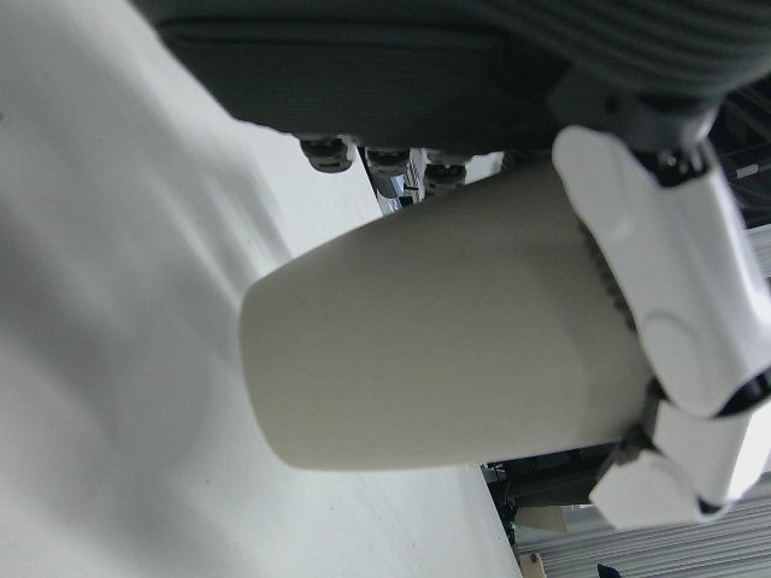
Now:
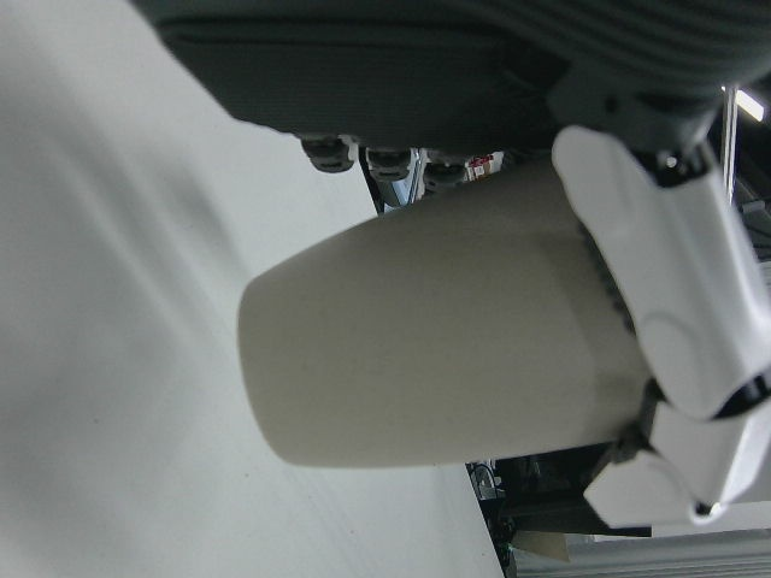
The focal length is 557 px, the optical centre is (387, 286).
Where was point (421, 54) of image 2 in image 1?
on the gripper
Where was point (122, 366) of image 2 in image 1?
[216, 408]
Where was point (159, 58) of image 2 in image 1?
hidden
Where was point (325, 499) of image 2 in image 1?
[389, 514]
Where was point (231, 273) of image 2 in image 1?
hidden
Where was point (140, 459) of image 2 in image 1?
[246, 511]
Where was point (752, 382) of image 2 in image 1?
moved
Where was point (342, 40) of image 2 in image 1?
on the gripper
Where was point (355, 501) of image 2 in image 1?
[409, 510]
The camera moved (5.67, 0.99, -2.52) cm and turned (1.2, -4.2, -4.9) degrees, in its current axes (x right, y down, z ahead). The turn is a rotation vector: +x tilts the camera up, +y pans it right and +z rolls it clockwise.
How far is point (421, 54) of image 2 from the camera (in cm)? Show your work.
Match in image 1: it moves with the camera, so can't triangulate
Estimated depth ≈ 8.2 cm
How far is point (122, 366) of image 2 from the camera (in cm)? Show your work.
Match in image 1: (216, 408)
Lens distortion: small
Corrected for the turn = (216, 408) rotated by (-1.2, 4.2, 4.9) degrees = (249, 405)
Shift in x = 249 − 122 = 127 px
Pixels from centre = 249 − 387 = -138 px
Depth = (focal length × move right − pixels from centre × move ahead) ÷ shift = (557 × 5.67 − (-138) × (-2.52)) ÷ 127 = (3158.19 − 347.76) ÷ 127 = 2810.43 ÷ 127 = 22.1 cm
